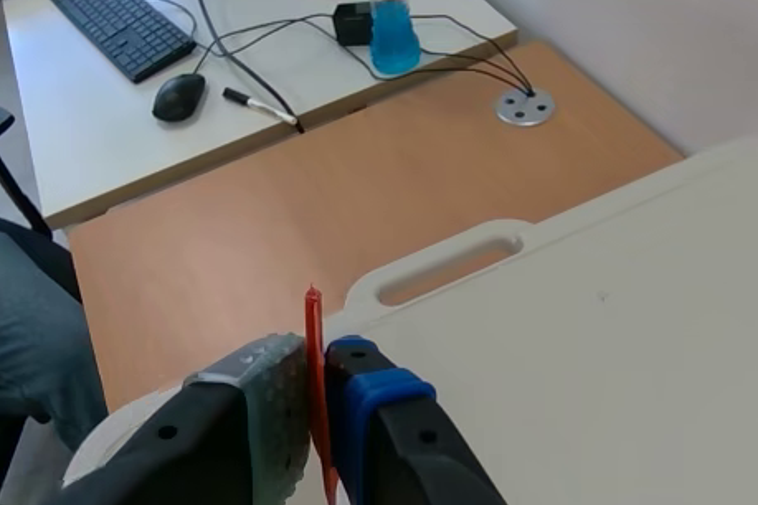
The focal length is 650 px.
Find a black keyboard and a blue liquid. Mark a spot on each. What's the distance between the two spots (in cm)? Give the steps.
Black keyboard: pixel (141, 42), depth ≈ 101.9 cm
Blue liquid: pixel (393, 47), depth ≈ 89.0 cm
Gap in the image plane ≈ 40.5 cm
Depth gap = 101.9 − 89.0 = 12.9 cm
Distance = √(gap in the image plane² + depth gap²) = √(40.5² + 12.9²) = 42.5 cm
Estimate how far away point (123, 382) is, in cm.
68.5
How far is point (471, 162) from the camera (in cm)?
79.9
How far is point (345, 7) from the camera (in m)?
0.93
